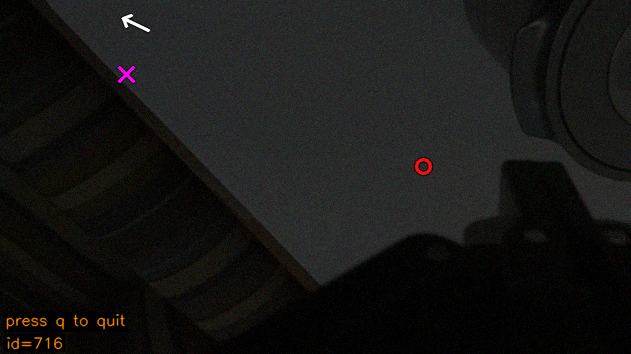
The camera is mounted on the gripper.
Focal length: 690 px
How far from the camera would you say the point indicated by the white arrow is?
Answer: 536 mm
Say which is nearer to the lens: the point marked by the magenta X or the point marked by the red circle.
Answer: the point marked by the magenta X
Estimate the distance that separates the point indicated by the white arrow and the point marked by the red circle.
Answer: 290 mm
